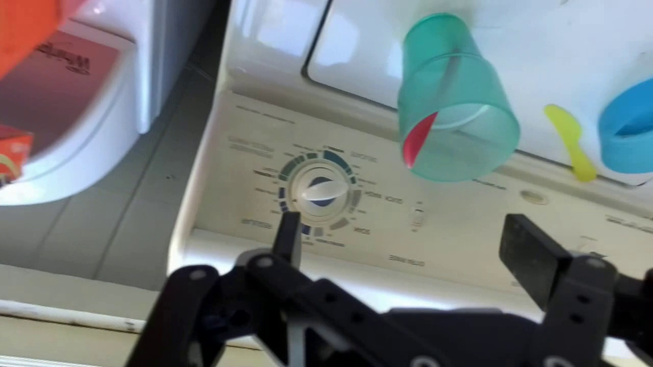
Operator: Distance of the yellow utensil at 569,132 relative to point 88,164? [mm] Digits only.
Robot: 537
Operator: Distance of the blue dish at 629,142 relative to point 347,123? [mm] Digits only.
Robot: 342
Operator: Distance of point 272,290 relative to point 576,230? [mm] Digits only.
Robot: 530
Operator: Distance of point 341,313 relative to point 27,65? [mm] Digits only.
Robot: 376
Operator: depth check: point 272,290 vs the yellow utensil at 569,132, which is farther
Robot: yellow utensil at 569,132
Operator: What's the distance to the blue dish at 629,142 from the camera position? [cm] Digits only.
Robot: 45.3
